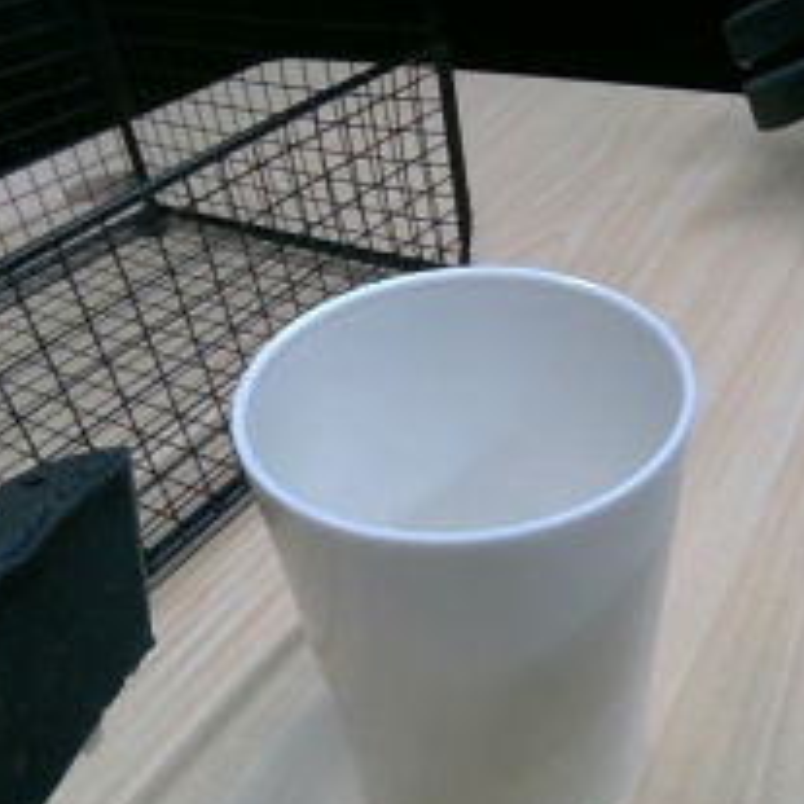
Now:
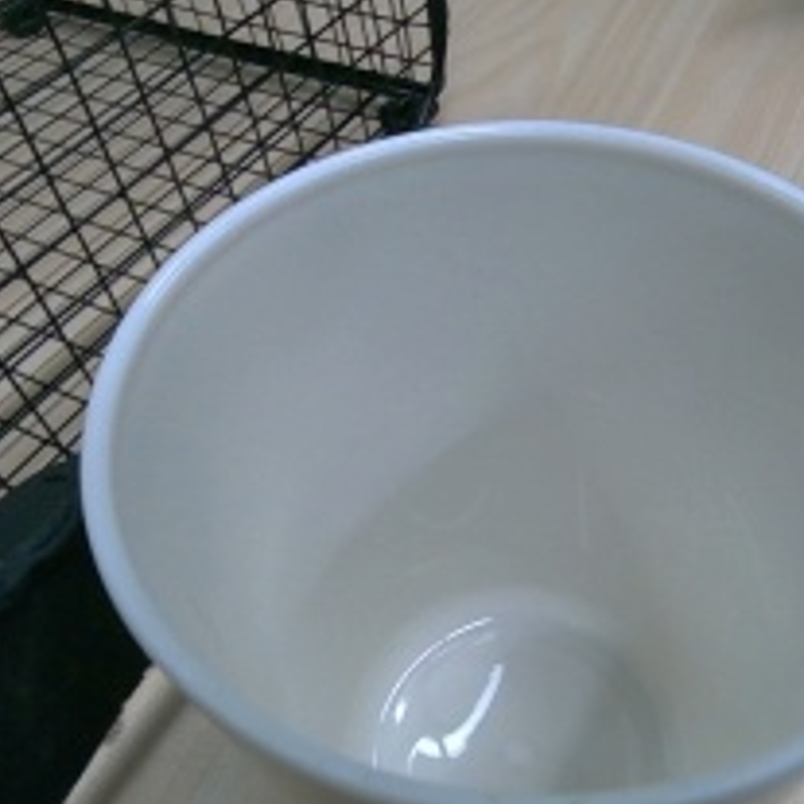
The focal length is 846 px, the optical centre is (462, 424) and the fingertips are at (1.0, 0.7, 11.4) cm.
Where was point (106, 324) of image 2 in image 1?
[187, 455]
